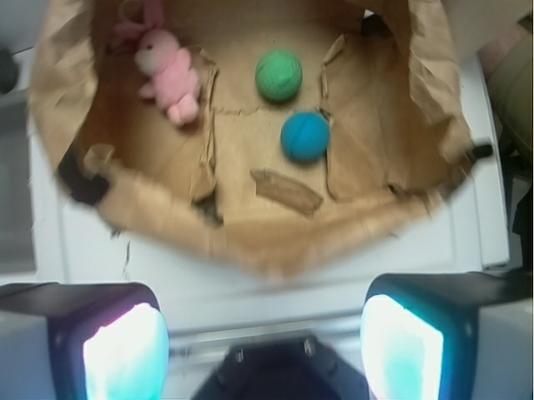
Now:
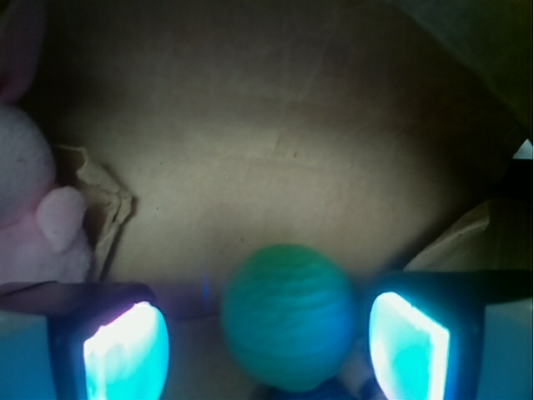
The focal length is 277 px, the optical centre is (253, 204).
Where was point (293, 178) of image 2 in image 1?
[275, 50]
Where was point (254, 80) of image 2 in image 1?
[252, 15]
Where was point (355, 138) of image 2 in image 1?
[295, 29]
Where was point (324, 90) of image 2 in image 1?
[278, 13]
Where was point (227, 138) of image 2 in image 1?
[246, 40]
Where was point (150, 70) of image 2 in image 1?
[215, 19]
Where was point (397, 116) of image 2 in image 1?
[308, 16]
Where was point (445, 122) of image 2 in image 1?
[328, 13]
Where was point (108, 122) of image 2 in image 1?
[201, 43]
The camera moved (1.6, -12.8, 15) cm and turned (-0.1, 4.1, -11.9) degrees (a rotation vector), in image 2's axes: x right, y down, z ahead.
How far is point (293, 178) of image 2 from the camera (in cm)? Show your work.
Same point in image 1: (275, 50)
Lens distortion: small
Without the rotation = (275, 50) rotated by (0.1, -4.1, 11.9) degrees = (286, 56)
Parallax in y = 56 - 178 = -122 px
Pixels from centre = 56 - 204 = -148 px
Depth = (focal length * move down - pixels from centre * move ahead) / parallax = (277 * (-12.8) - (-148) * 15) / (-122) = (-3545.6 - (-2220)) / (-122) = -1325.6 / (-122) = 10.9 cm
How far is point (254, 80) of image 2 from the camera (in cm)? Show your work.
Same point in image 1: (252, 15)
Lens distortion: too large to triangulate
Estimated depth: about 8.8 cm
